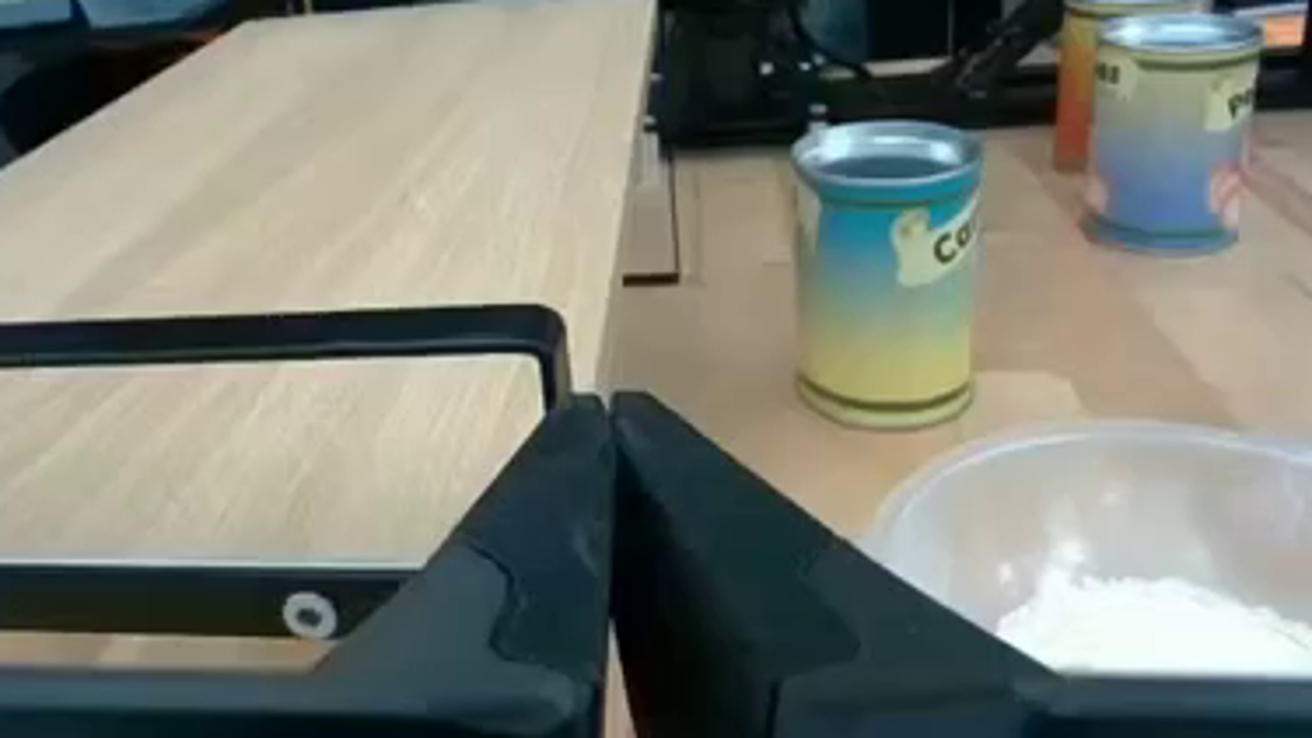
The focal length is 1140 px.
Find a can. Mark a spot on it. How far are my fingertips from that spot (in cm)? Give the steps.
Where the fingertips would meet: pixel (597, 436), depth ≈ 11.0 cm
Can: pixel (883, 173), depth ≈ 39.9 cm
Ahead = object depth − fingertip depth = 39.9 − 11.0 = 28.9 cm
Right of the fingertips ≈ 12.8 cm
Down from the fingertips ≈ -4.2 cm
Total distance = √(ahead² + right² + down²) = √(28.9² + 12.8² + (-4.2)²) = 31.9 cm
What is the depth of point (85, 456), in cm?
18.0
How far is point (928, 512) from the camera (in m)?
0.302
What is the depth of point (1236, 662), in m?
0.287
